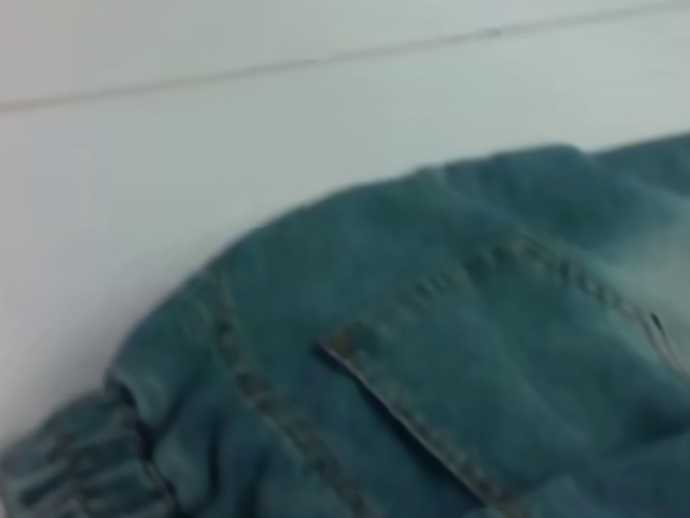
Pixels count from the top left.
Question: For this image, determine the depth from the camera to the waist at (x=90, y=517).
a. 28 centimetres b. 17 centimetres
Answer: a

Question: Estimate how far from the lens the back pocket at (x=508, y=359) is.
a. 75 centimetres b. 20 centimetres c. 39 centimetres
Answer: c

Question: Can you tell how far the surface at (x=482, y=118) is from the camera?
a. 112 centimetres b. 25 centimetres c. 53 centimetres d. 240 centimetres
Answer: c

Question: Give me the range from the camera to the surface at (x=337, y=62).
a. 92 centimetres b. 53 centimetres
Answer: b

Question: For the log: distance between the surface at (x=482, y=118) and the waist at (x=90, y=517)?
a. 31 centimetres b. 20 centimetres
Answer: a

